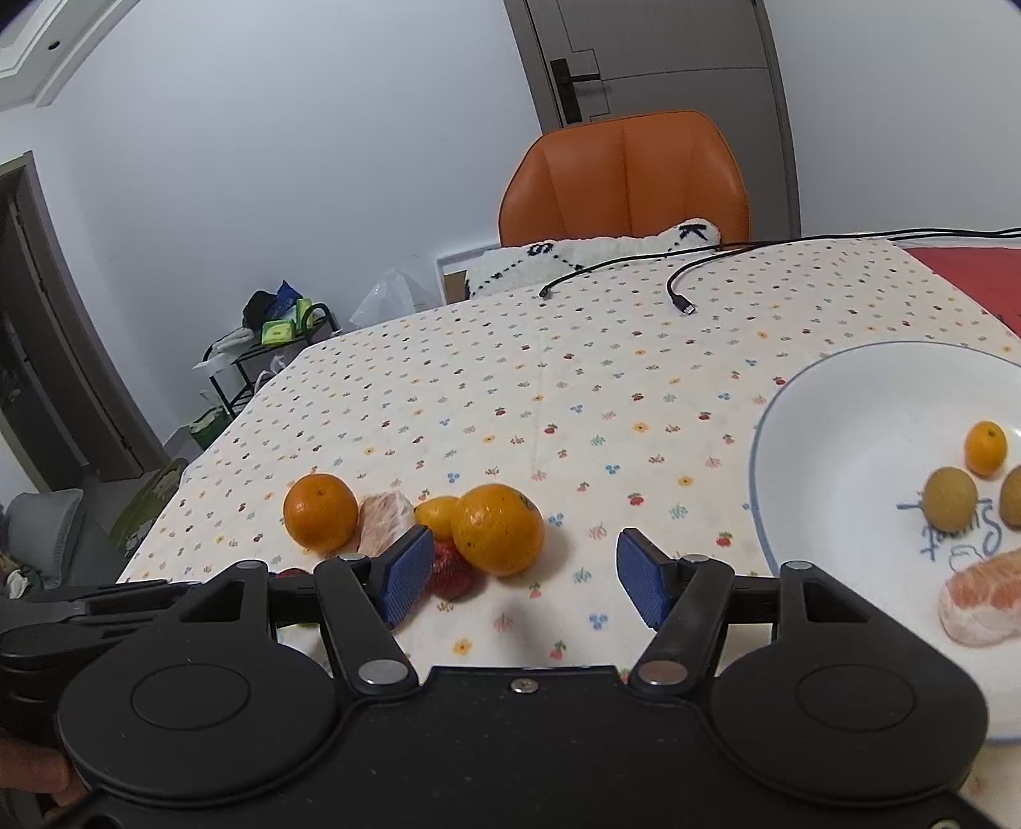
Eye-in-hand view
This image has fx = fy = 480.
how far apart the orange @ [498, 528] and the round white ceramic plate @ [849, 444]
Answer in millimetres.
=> roughly 163 millimetres
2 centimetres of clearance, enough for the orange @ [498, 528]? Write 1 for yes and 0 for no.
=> 0
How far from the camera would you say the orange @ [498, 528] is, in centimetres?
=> roughly 18.1 centimetres
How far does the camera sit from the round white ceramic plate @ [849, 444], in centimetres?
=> roughly 18.3 centimetres
